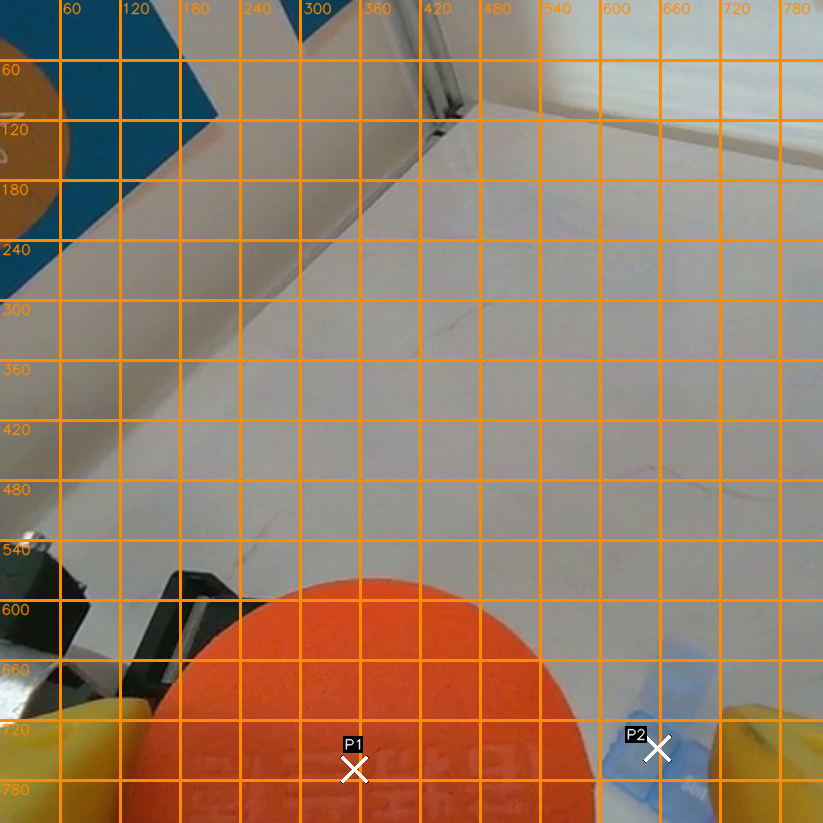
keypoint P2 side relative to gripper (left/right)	Right.
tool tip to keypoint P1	14 millimeters.
